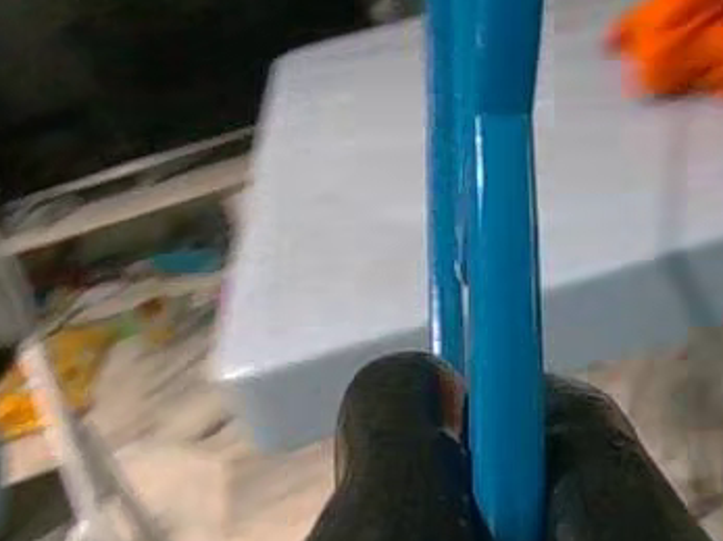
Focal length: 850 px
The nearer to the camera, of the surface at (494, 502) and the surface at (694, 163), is the surface at (494, 502).
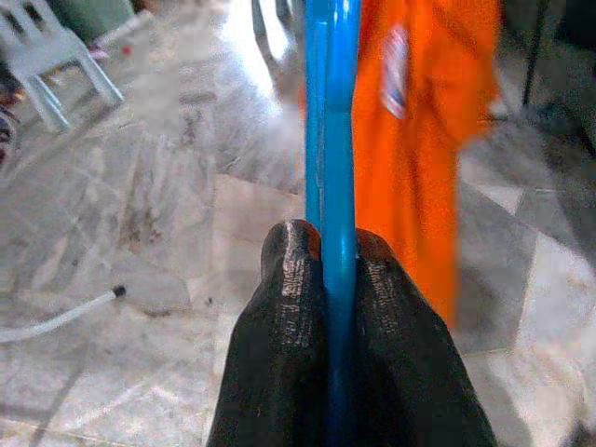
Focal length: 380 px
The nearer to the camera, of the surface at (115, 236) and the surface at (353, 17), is the surface at (353, 17).
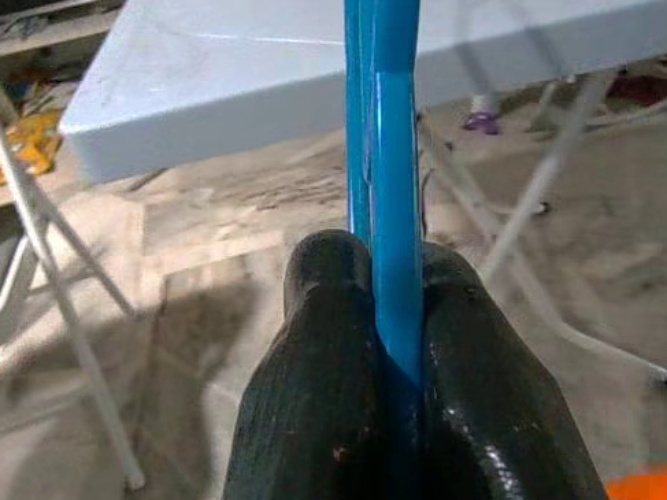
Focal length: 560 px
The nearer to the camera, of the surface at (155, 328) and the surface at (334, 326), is the surface at (334, 326).
